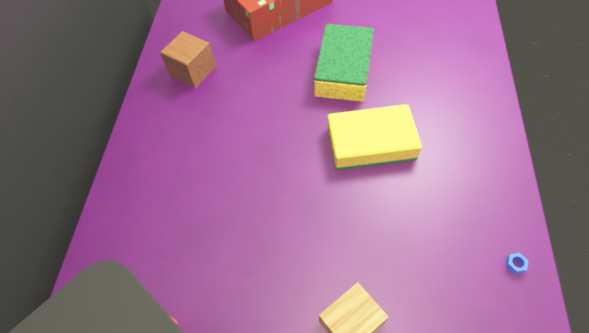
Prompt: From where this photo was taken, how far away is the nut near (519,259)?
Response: 473mm or so.

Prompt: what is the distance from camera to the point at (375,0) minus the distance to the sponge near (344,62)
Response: The point at (375,0) is farther by 123mm.

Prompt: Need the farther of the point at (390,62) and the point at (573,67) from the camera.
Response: The point at (573,67), it's more distant.

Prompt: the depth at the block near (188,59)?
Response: It's about 596mm away.

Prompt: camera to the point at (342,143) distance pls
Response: 533mm.

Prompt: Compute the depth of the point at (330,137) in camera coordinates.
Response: 554mm from the camera.

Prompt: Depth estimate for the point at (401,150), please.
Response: I'd say 525mm.

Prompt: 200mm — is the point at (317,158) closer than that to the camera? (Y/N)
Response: N

